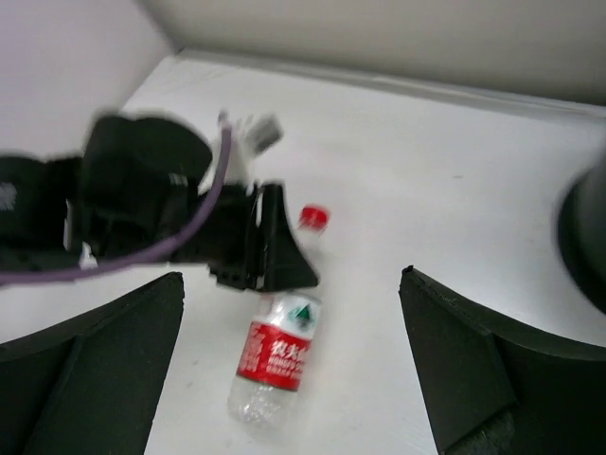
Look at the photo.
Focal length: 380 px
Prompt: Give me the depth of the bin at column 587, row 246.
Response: 36.6 centimetres

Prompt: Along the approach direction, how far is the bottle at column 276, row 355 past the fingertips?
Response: 5.0 centimetres

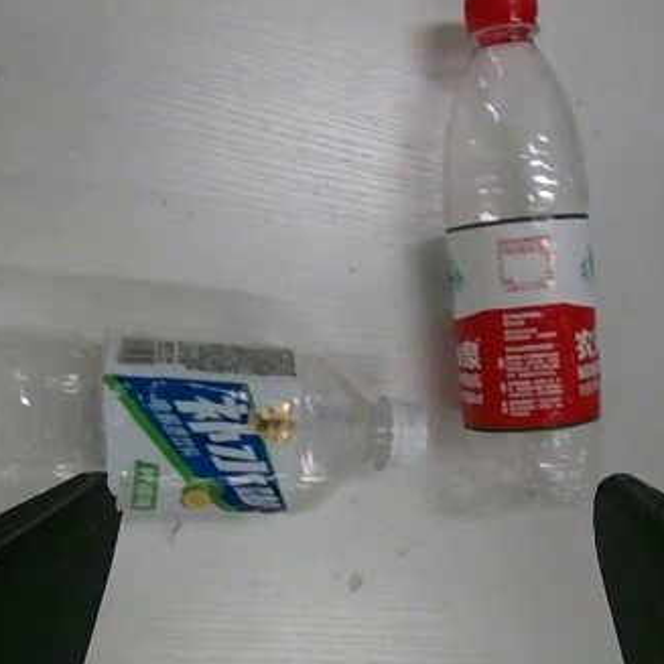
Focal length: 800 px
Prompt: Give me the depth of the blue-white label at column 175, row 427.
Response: 28.3 centimetres

